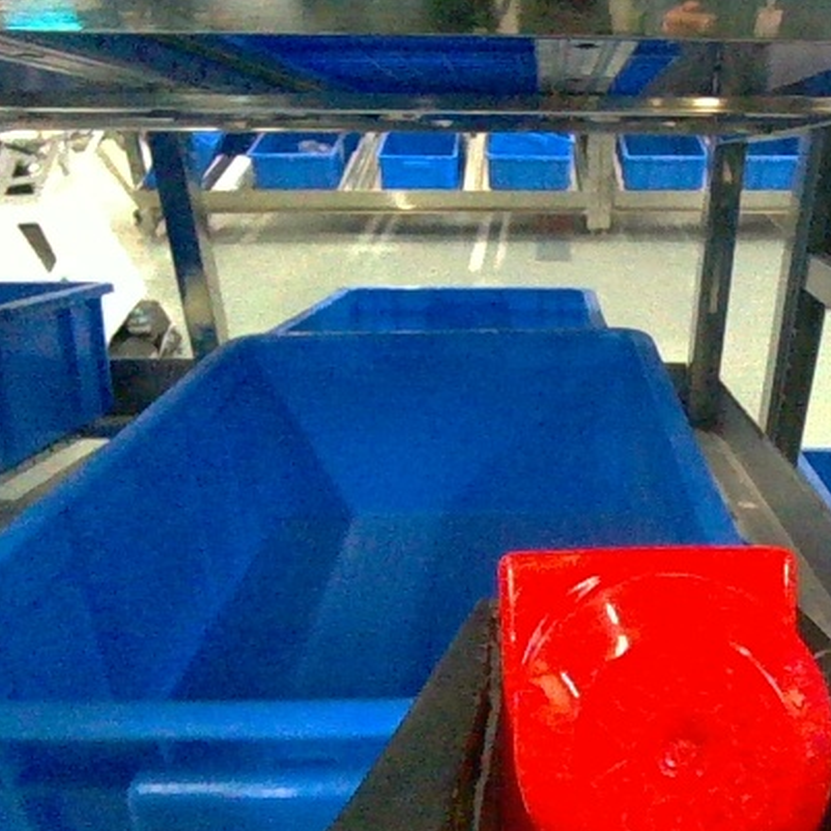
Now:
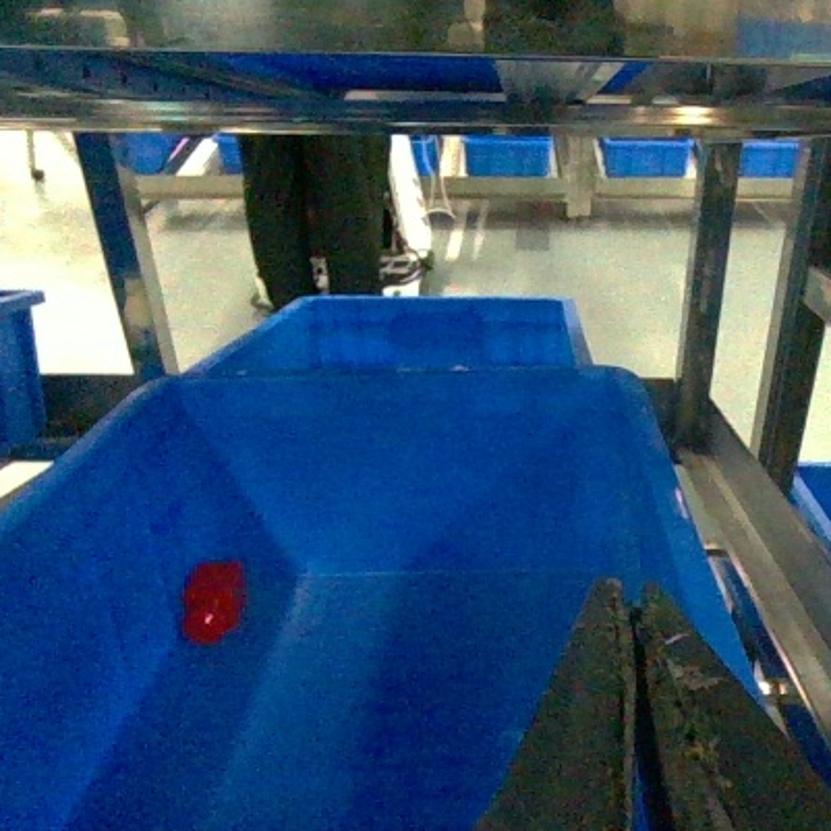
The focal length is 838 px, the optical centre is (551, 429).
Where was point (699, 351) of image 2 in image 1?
[709, 337]
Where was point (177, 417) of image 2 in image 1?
[254, 369]
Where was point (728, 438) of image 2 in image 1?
[737, 415]
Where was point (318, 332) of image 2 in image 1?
[360, 318]
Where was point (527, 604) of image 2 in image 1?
[553, 538]
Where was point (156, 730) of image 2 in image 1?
[239, 628]
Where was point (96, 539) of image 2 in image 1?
[196, 460]
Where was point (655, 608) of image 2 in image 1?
on the gripper
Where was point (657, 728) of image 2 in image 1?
on the gripper
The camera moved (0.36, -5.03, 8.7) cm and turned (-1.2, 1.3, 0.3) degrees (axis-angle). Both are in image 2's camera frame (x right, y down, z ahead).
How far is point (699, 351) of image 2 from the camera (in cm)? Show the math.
Match in image 1: (709, 337)
Lens distortion: small
Without the rotation = (709, 337) rotated by (1.2, -1.3, -0.3) degrees = (689, 319)
Shift in y = 319 − 351 = -32 px
Pixels from centre = 319 − 429 = -110 px
Depth = (focal length × move down − pixels from centre × move ahead) ÷ shift = (838 × (-5.03) − (-110) × 8.7) ÷ (-32) = (-4215.14 − (-957)) ÷ (-32) = -3258.14 ÷ (-32) = 101.8 cm
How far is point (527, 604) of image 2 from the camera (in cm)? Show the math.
Match in image 1: (553, 538)
Lens distortion: small
Without the rotation = (553, 538) rotated by (1.2, -1.3, -0.3) degrees = (535, 520)
Shift in y = 520 − 604 = -84 px
Pixels from centre = 520 − 429 = 91 px
Depth = (focal length × move down − pixels from centre × move ahead) ÷ shift = (838 × (-5.03) − 91 × 8.7) ÷ (-84) = (-4215.14 − 791.7) ÷ (-84) = -5006.84 ÷ (-84) = 59.6 cm
